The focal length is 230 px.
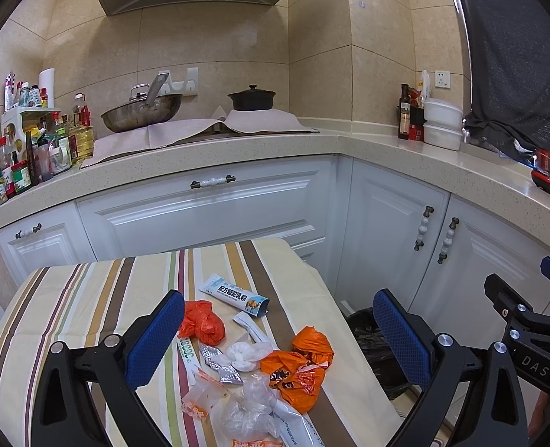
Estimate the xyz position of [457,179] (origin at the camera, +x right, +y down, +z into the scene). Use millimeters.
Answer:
(365, -91, 347)

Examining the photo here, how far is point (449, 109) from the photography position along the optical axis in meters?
0.593

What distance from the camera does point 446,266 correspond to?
43.1 cm

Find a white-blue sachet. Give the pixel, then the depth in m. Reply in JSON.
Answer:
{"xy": [234, 295], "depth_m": 0.339}

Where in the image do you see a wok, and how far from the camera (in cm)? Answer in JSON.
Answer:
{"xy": [142, 112], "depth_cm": 55.9}

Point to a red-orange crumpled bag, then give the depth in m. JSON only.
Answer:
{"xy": [201, 323], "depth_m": 0.265}

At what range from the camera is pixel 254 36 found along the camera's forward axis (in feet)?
2.912

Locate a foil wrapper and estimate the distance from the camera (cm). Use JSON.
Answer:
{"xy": [220, 365], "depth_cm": 23.5}

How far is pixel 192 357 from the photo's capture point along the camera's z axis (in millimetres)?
250

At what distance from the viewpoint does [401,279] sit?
0.573 m

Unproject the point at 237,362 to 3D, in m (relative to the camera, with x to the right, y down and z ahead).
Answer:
(-0.044, 0.160, 0.227)

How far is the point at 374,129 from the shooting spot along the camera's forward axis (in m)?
0.803

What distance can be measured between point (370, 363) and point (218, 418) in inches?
18.86

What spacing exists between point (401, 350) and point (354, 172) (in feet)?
2.205

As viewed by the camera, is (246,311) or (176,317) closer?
(176,317)

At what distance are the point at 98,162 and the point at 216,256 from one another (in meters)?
0.403

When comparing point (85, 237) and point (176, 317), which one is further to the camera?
point (85, 237)

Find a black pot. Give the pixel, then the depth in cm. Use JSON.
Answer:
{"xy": [251, 98], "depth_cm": 75.6}

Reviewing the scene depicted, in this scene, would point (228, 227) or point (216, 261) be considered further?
point (228, 227)

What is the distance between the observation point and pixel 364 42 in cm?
63.5

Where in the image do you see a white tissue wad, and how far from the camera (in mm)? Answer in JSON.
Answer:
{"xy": [245, 354], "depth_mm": 233}

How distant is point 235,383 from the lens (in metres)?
0.225

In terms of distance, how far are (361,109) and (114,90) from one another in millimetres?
1086
